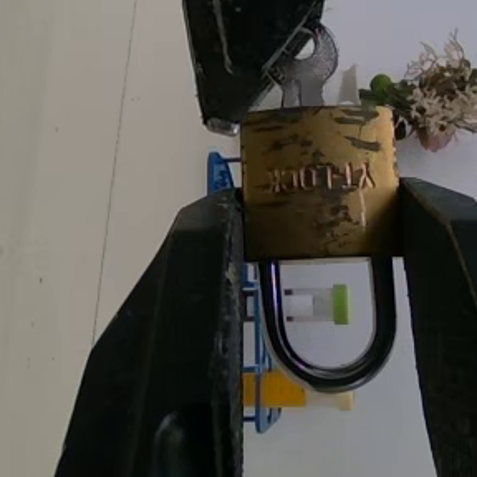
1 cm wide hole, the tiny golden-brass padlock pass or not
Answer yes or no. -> No
